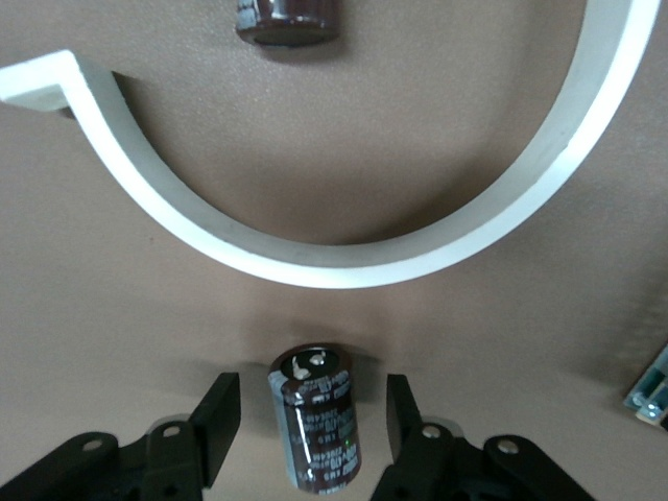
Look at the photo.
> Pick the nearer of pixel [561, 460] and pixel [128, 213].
pixel [128, 213]
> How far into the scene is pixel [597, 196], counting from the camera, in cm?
13.8
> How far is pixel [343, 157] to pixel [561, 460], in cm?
15.7
